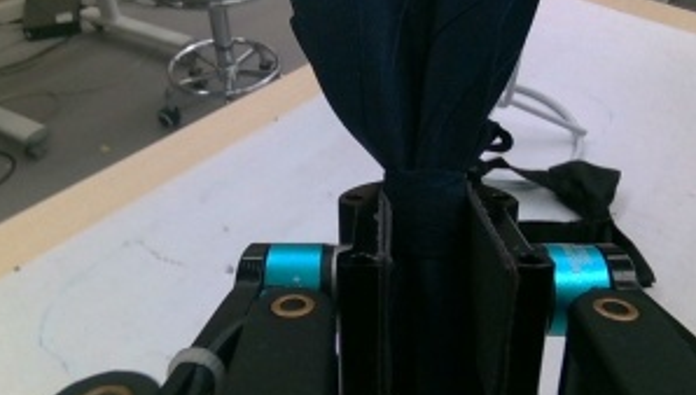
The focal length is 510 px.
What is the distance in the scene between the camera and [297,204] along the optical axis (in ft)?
1.095

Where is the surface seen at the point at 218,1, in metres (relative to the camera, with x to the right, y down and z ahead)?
(-0.294, -0.447, 1.175)

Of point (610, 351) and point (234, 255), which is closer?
point (610, 351)

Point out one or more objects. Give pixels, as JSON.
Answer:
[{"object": "dark blue bow tie", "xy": [409, 52]}]

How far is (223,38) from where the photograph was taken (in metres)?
1.372

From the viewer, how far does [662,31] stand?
0.514 m

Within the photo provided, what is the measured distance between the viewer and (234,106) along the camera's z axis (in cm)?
45.2

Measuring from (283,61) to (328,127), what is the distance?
4.712 ft

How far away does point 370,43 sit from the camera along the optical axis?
7.8 cm

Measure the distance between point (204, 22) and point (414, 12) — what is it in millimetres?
2047

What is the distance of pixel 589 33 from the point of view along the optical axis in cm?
50.9

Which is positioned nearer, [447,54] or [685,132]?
[447,54]

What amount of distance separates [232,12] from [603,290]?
216.7 centimetres

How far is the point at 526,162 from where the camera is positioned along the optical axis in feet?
1.191

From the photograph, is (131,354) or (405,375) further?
(131,354)

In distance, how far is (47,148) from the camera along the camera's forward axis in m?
1.421

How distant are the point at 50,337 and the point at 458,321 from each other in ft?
0.825

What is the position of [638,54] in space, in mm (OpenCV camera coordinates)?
(282, -138, 476)
